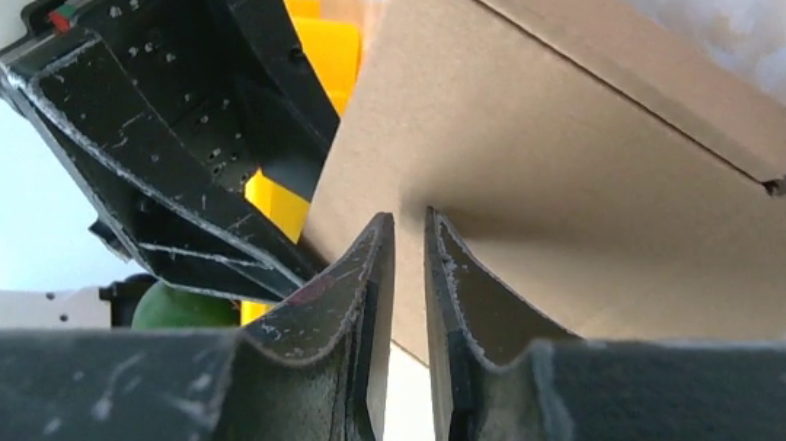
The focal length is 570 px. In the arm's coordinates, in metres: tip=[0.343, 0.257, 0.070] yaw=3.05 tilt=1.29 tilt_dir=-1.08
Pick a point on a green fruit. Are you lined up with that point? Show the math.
Green fruit: pixel (168, 307)
Spot straight below the gripper: (575, 217)
Error right in the picture ≈ -0.240 m
Error up in the picture ≈ -0.065 m
Picture right, in the arm's axes = (cos(yaw), sin(yaw)) = (cos(3.05), sin(3.05)) = (-0.996, 0.091)
Picture up, in the arm's axes = (-sin(yaw), cos(yaw)) = (-0.091, -0.996)
Move = error right × picture right + error up × picture up = -0.240 × (-0.996, 0.091) + (-0.065) × (-0.091, -0.996) = (0.245, 0.043) m
New position = tip + move = (0.343, 0.257) + (0.245, 0.043) = (0.588, 0.300) m
Distance to move = √(0.245² + 0.043²) = 0.249 m
Lined up (within 0.02 m)? 0.249 ≥ 0.02, so no
